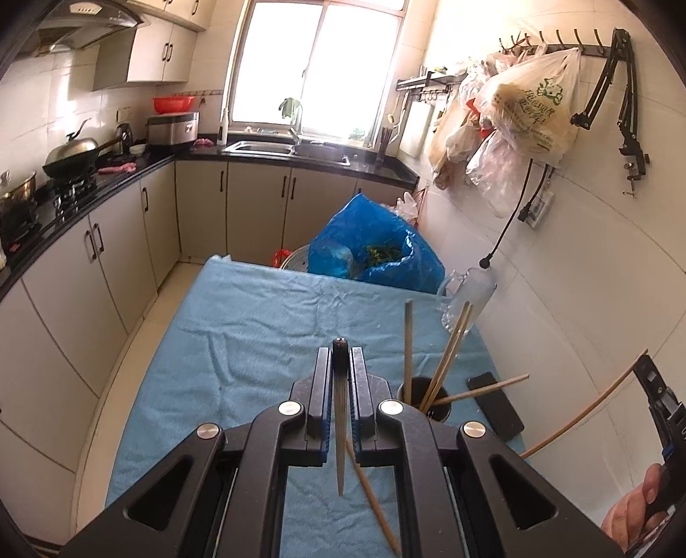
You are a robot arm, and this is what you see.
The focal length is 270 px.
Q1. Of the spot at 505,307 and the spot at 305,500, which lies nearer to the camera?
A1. The spot at 305,500 is nearer the lens.

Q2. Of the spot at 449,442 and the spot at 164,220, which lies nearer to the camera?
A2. The spot at 449,442 is nearer the lens.

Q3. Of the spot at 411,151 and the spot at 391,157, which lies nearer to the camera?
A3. The spot at 411,151 is nearer the lens.

